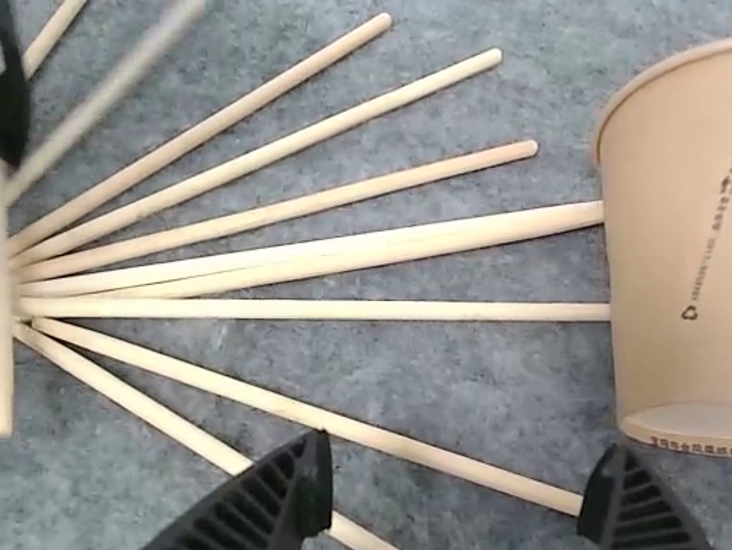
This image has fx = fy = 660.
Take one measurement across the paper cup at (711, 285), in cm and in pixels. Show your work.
Actual span: about 9.9 cm
Edges: (711, 42), (711, 453)
Span in the image = 453 - 42 = 411 px
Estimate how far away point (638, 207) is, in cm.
15.6
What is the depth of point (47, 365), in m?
0.181
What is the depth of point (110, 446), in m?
0.172
